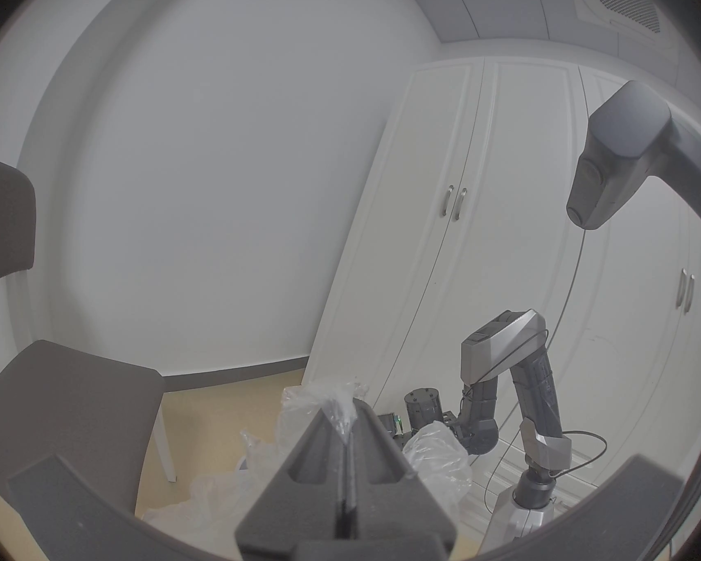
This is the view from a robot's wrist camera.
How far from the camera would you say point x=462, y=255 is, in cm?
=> 60.3cm
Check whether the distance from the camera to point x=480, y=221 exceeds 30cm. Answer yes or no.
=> yes
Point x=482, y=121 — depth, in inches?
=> 22.5in
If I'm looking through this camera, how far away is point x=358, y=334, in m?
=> 0.806m
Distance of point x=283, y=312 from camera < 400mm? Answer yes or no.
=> no
